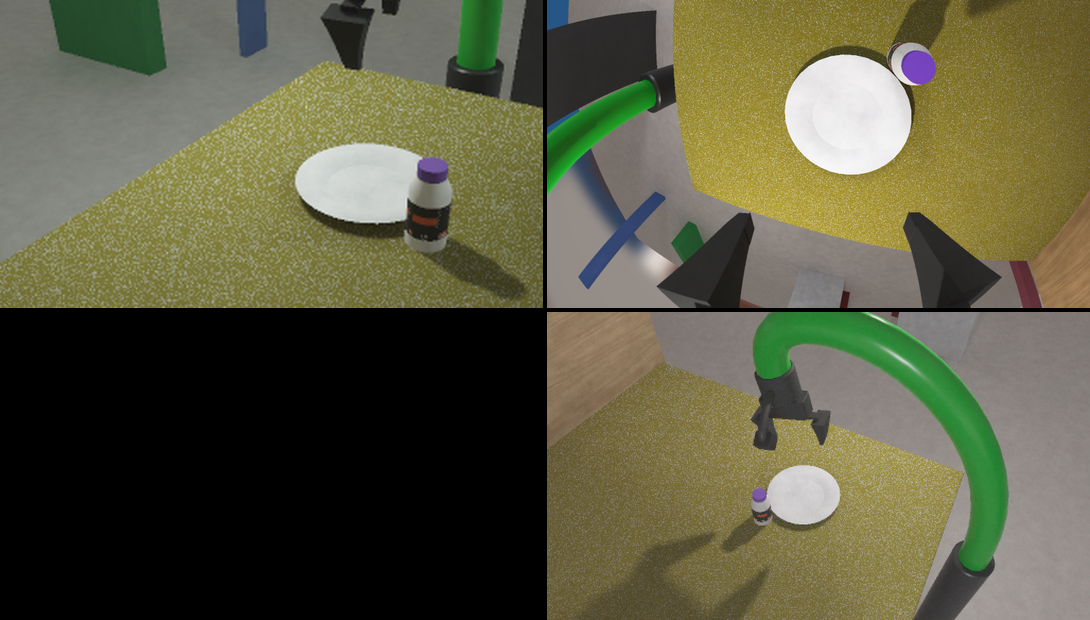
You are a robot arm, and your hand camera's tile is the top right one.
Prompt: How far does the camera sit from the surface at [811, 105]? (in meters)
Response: 0.295 m

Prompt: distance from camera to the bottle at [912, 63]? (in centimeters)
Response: 16.0 cm

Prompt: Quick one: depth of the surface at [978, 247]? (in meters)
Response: 0.369 m

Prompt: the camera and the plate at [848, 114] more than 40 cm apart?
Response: Nope

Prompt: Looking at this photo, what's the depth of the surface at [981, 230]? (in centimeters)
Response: 34.4 cm

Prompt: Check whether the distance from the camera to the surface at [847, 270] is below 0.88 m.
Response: Nope

